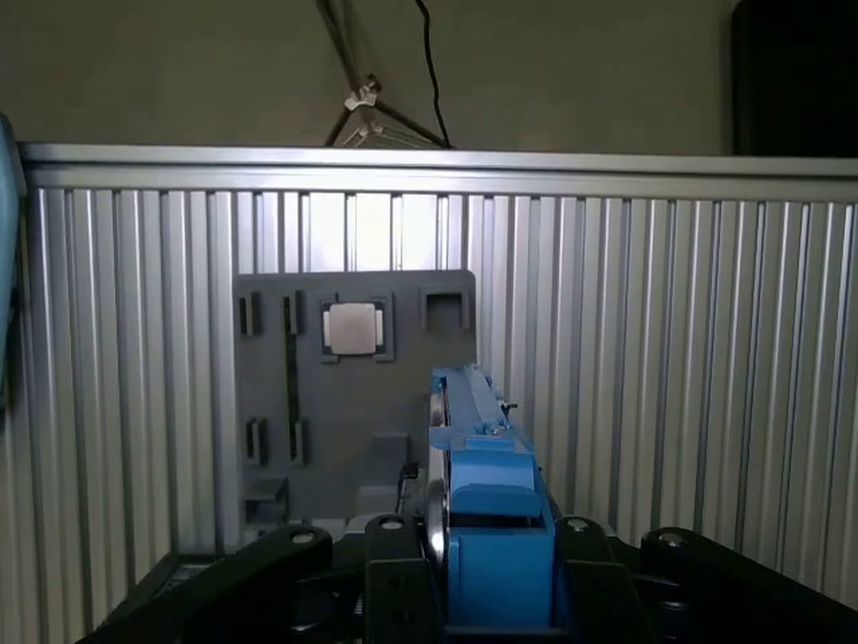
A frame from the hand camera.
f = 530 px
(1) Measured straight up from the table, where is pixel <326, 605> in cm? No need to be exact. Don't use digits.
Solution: thirty-seven centimetres
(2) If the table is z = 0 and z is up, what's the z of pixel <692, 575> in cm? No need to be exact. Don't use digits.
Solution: thirty-seven centimetres
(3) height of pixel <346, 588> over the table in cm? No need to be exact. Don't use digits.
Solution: thirty-six centimetres
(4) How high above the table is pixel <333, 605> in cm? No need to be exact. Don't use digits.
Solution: thirty-six centimetres
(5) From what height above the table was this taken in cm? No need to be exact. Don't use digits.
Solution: forty-six centimetres
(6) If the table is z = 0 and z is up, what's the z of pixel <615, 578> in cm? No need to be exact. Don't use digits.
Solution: thirty-eight centimetres
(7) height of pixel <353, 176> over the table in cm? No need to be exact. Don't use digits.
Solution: zero centimetres
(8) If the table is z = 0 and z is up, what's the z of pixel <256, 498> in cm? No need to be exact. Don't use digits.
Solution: four centimetres
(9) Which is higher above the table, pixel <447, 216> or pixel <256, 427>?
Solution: pixel <256, 427>
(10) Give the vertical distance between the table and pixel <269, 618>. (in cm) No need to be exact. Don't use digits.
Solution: thirty-seven centimetres
